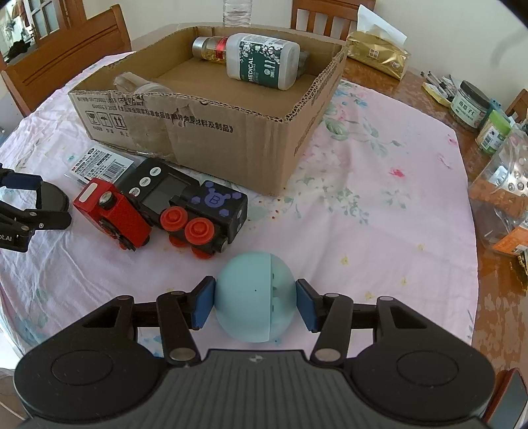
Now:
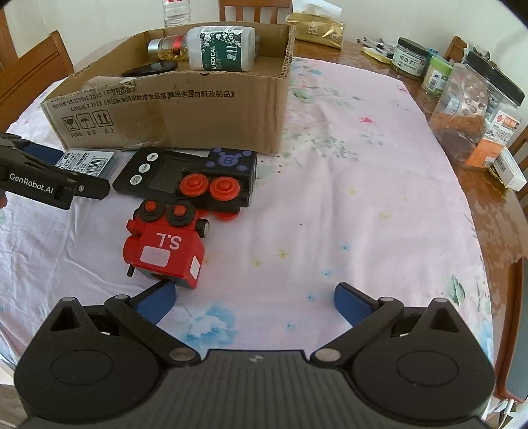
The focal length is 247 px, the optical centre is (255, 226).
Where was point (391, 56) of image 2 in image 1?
[451, 99]
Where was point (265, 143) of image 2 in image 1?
[263, 184]
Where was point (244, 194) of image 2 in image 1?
[220, 239]
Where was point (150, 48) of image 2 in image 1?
[195, 45]
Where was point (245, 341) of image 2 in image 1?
hidden
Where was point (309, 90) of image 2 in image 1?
[345, 124]
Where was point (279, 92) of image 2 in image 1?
[280, 138]
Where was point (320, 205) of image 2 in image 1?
[301, 267]
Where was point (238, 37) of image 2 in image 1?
[278, 52]
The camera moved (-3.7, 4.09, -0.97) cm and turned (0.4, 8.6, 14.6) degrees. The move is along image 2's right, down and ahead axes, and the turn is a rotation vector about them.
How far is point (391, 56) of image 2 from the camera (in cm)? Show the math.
Same point in image 1: (451, 99)
Lens distortion: too large to triangulate
Depth: about 40.5 cm
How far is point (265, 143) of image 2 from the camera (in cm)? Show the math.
Same point in image 1: (263, 184)
Lens distortion: small
With the camera's turn undone = (263, 184) rotated by (-0.4, -8.6, -14.6) degrees = (215, 189)
Parallax in x = 215 - 265 = -50 px
Pixels from centre = 215 - 255 = -40 px
Depth = (focal length * move right - pixels from centre * move ahead) / parallax = (247 * (-3.7) - (-40) * (-0.97)) / (-50) = (-913.9 - 38.8) / (-50) = -952.7 / (-50) = 19.1 cm
